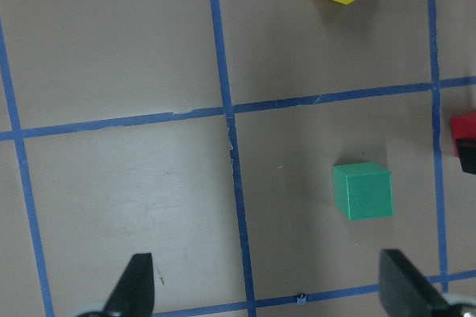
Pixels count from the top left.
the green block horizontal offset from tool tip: Right: 12.4cm
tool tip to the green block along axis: 23.2cm
